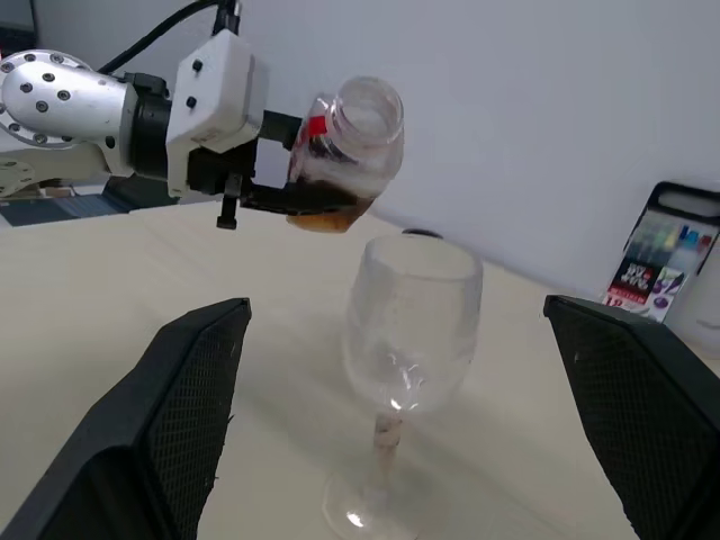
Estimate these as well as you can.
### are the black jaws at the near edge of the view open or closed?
They're open, with a wide gap between them.

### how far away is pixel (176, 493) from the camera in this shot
6.4 cm

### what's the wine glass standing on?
the pale tabletop

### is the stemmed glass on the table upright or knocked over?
upright

